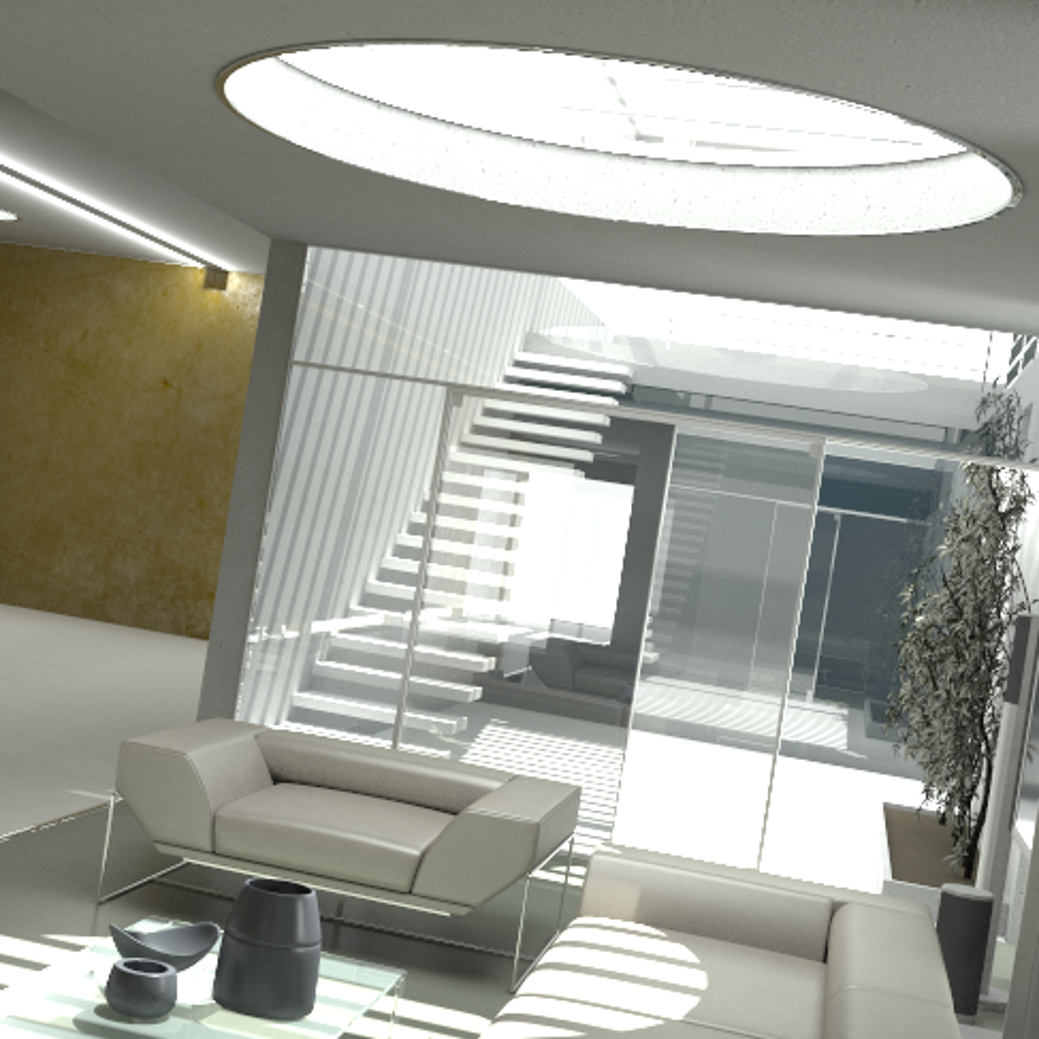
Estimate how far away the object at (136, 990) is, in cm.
463.6
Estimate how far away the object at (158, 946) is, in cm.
503.2
